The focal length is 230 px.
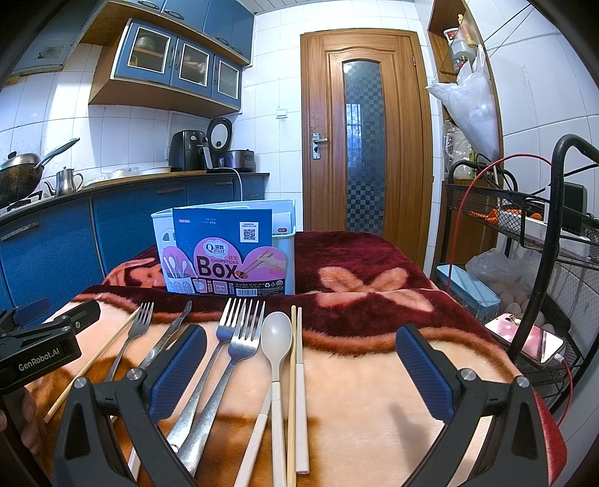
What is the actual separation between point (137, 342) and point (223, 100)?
1625 millimetres

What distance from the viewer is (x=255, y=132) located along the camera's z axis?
1.492 metres

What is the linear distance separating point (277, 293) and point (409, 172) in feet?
4.444

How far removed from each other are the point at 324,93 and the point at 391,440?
166.9 cm

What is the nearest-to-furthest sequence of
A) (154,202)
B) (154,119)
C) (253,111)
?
(154,202), (154,119), (253,111)

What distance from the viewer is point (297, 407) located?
125 mm

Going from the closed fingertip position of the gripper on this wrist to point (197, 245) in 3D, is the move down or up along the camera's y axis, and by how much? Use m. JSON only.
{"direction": "up", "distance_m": 0.053}

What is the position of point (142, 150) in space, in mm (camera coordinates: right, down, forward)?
(-961, -664, 1033)

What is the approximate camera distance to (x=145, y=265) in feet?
1.215

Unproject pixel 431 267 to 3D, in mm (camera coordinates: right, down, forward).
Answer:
(850, 49, 1311)

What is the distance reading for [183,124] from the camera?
1276 millimetres

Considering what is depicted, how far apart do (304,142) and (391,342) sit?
148.5cm

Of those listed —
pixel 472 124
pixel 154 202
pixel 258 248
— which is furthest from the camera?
pixel 154 202

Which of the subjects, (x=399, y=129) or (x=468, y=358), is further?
(x=399, y=129)

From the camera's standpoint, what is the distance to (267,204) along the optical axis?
0.306 metres

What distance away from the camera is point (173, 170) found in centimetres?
110.7

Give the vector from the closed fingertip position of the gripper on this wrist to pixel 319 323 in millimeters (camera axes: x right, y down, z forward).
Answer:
(18, 26, 93)

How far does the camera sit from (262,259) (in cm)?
25.8

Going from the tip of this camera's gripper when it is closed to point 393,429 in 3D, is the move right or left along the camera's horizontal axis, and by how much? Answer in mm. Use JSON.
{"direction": "right", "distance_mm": 57}

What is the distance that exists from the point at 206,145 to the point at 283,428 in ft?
4.581

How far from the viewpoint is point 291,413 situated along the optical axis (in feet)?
0.399

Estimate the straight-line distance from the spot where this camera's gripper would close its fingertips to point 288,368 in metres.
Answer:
0.059

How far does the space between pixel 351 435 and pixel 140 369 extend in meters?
0.119

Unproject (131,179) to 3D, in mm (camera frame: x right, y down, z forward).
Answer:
(-585, -280, 604)

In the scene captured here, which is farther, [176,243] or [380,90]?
[380,90]

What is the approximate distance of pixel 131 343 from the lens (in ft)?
0.570

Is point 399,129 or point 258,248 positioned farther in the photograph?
point 399,129
